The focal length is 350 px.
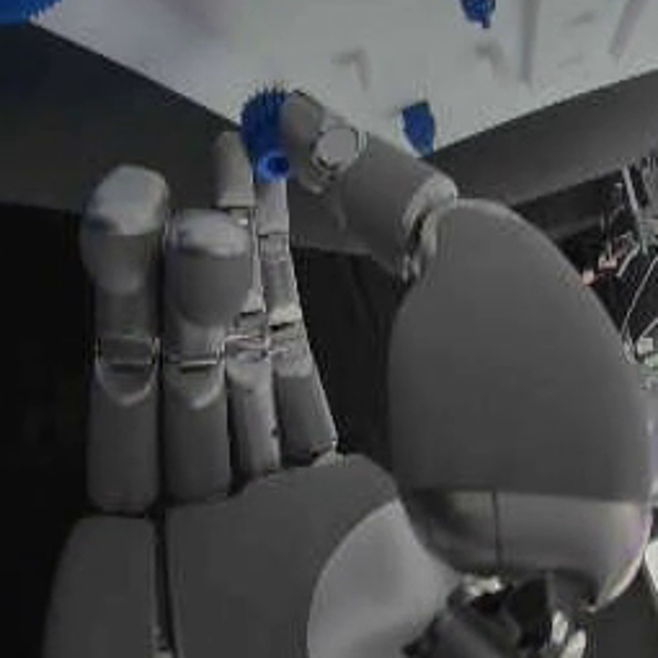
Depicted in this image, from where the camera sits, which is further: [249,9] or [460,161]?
[460,161]

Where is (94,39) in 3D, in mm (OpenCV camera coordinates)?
(-90, -83, 94)

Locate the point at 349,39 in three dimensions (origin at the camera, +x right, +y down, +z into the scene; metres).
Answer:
(0.009, -0.101, 0.130)

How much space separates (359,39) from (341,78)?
0.026m

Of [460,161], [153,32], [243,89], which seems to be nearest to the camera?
[153,32]

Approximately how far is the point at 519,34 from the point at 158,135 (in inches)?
8.12

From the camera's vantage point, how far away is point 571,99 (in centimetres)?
21.6

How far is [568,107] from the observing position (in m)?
0.228

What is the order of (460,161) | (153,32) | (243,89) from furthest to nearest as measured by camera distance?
(460,161), (243,89), (153,32)

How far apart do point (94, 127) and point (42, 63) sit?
0.173 feet

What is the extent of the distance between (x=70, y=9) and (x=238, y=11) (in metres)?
0.062

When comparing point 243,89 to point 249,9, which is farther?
point 243,89

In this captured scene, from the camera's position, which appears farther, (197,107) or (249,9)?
(197,107)

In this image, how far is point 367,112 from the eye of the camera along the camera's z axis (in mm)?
192

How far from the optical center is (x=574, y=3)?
0.341 feet

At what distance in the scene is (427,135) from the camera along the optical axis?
0.190m

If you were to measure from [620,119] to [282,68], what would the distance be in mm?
372

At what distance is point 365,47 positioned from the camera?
0.448 ft

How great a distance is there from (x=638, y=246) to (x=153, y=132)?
1395 mm

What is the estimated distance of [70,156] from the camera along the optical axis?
165mm

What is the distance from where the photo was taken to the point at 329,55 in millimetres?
138

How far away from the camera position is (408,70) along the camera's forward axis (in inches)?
6.25

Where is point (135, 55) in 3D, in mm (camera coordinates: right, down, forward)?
(-79, -84, 108)
